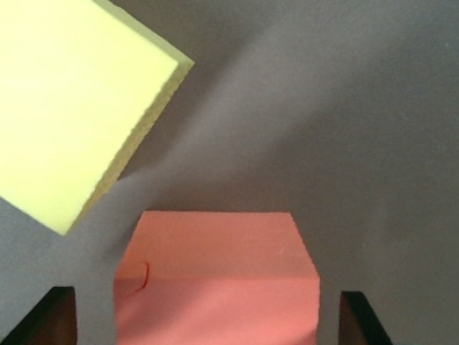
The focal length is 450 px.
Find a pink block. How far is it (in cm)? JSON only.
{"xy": [216, 289], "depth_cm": 13.5}
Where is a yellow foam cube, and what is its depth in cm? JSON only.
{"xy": [20, 76], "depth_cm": 12.0}
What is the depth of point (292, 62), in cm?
17.9
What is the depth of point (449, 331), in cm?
20.4
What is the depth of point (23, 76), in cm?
12.0
